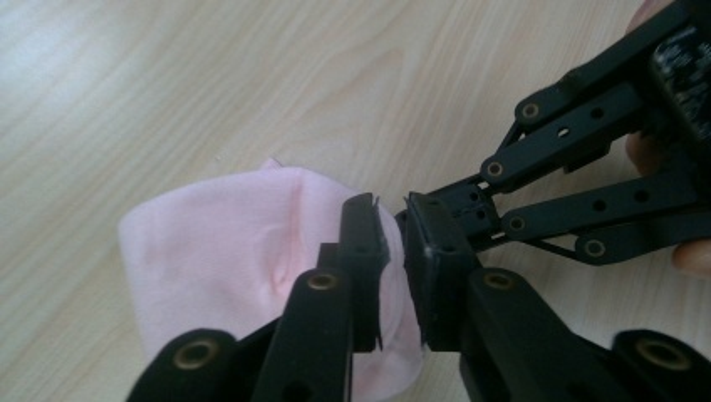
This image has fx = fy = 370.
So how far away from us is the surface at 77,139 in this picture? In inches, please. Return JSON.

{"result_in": 6.4}

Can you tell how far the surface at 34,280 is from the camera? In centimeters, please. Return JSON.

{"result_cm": 14.1}

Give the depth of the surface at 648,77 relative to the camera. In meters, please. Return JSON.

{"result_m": 0.105}

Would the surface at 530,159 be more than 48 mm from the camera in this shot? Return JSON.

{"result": true}

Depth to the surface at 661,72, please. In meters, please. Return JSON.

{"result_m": 0.100}

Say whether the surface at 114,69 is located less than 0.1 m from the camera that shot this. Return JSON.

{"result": false}

